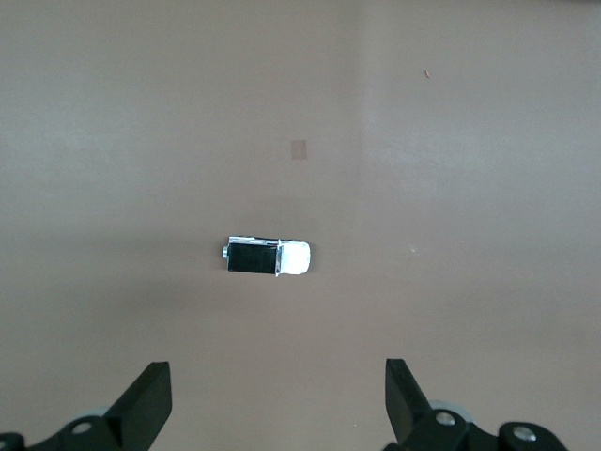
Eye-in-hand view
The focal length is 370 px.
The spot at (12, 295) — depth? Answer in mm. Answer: ~569 mm
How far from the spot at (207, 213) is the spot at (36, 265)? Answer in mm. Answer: ~280 mm
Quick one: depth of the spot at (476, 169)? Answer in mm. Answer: ~582 mm
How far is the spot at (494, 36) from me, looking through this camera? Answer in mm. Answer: ~558 mm
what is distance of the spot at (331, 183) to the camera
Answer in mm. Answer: ~574 mm
